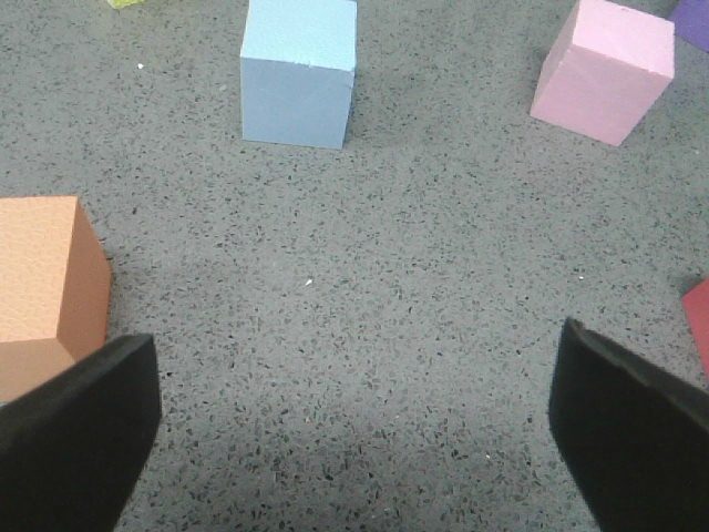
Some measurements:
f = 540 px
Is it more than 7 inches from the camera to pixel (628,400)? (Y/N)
N

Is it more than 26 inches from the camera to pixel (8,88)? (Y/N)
N

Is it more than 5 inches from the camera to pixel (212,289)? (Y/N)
Y

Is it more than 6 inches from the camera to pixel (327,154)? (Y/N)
Y

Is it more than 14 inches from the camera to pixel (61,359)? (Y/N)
N

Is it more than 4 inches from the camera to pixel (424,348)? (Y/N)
Y

